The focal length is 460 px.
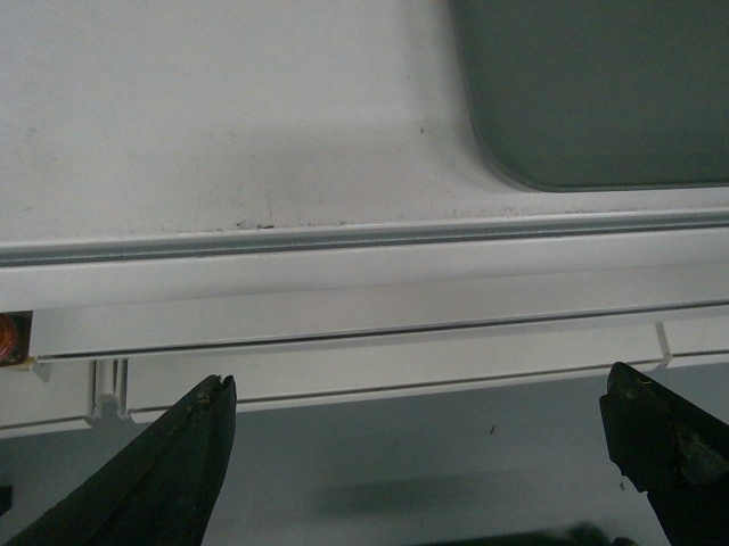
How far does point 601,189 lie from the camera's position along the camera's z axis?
0.629 ft

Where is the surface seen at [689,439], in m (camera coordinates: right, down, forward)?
(0.053, 0.027, 0.076)

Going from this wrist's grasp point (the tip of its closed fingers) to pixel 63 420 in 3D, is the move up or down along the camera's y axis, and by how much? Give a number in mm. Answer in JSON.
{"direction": "down", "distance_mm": 188}

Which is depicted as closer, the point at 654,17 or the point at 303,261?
the point at 303,261

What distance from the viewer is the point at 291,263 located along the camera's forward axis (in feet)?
0.591

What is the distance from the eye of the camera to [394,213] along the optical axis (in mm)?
186

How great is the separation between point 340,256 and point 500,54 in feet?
0.401

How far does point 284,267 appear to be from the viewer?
0.594ft

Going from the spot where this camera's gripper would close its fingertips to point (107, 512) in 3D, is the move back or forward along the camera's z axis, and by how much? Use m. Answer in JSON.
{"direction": "back", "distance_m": 0.037}

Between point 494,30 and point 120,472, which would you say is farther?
point 494,30

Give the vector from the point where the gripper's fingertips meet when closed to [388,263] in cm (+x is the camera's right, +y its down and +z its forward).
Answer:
(-0.3, -3.0, 8.7)

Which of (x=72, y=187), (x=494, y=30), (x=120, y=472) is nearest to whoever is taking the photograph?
(x=120, y=472)

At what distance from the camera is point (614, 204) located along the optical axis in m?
0.197

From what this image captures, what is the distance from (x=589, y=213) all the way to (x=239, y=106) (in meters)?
0.155

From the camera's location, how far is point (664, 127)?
0.208m

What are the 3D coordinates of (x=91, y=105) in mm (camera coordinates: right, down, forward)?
(-118, -73, 188)

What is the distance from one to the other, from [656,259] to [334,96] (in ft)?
0.539

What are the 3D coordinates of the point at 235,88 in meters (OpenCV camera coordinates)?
(-0.060, -0.083, 0.195)

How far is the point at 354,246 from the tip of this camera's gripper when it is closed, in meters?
0.093

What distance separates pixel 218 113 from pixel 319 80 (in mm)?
46

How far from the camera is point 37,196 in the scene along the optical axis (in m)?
0.176

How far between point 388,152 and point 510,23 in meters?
0.092

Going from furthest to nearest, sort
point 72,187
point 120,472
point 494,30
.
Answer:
point 494,30 → point 72,187 → point 120,472

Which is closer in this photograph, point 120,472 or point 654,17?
point 120,472

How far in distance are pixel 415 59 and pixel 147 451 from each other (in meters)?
0.193

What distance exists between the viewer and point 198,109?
191 millimetres

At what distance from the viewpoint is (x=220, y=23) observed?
8.01 inches
